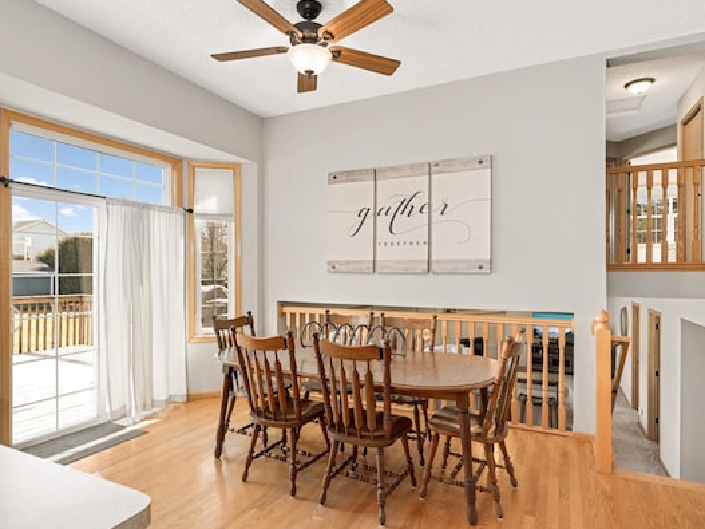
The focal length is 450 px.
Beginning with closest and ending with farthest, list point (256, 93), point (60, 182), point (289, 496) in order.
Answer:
point (289, 496) < point (60, 182) < point (256, 93)

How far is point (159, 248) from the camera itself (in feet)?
14.0

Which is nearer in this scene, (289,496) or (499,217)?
(289,496)

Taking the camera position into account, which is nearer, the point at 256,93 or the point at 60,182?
the point at 60,182

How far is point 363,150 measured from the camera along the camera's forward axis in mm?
4465

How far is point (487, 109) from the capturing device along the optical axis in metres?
3.93

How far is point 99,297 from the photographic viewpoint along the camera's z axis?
3.81 m

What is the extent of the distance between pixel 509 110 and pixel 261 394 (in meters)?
3.02

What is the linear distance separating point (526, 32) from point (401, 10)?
37.6 inches

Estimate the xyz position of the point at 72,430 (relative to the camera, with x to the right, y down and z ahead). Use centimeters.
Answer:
(-227, 135, 365)

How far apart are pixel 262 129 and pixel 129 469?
350 centimetres

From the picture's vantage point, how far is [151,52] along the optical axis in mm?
3453

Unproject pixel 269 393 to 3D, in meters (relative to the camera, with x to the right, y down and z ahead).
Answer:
(-0.51, 0.79, 2.77)

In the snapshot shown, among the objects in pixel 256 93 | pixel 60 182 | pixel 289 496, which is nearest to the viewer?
pixel 289 496

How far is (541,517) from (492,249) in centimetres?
209

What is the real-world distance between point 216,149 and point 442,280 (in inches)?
97.6

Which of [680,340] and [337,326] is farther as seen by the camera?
[680,340]

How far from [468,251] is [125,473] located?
3097mm

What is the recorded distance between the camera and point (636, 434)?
6552 millimetres

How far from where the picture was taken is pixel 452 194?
4.05m

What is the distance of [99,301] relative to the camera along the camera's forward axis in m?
3.81

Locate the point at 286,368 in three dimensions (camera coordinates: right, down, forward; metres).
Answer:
(-0.44, 0.70, 3.03)

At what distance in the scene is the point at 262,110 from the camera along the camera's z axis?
473 cm
